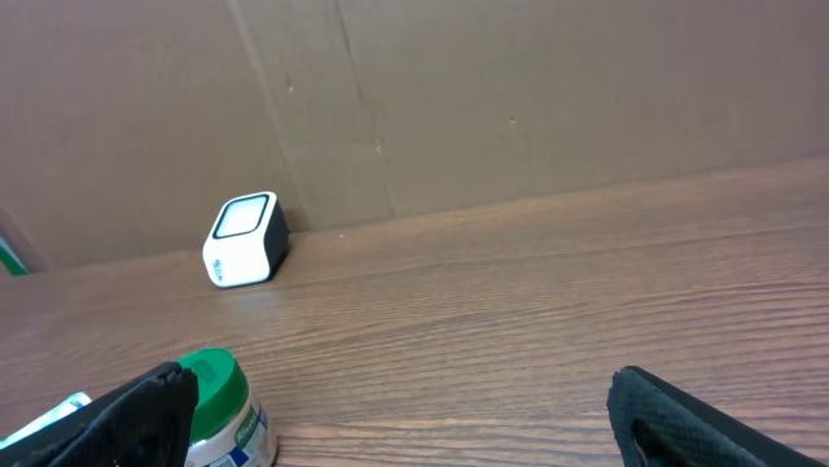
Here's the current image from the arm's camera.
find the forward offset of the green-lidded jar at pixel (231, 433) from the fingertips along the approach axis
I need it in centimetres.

11.4 centimetres

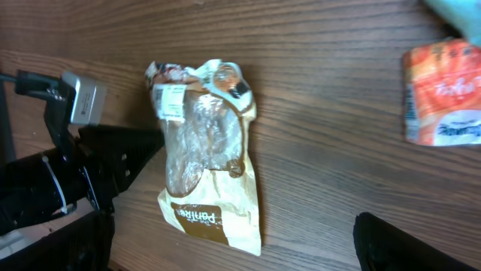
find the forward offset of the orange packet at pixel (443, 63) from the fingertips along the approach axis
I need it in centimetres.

10.7 centimetres

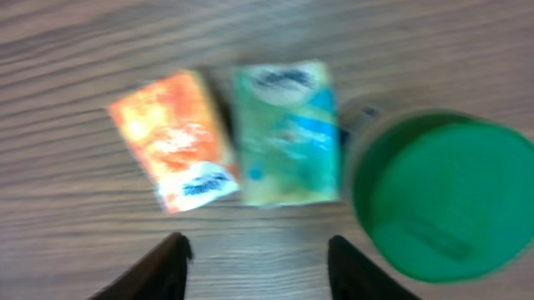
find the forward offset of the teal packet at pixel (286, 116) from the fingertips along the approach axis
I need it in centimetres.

6.3 centimetres

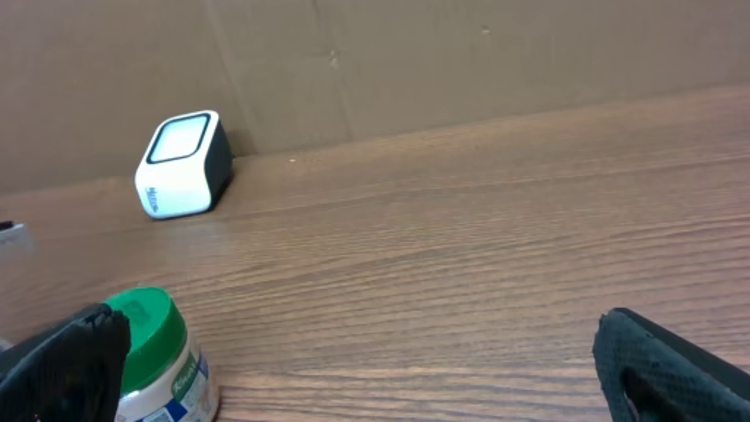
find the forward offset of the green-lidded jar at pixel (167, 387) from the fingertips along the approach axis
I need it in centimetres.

11.4 centimetres

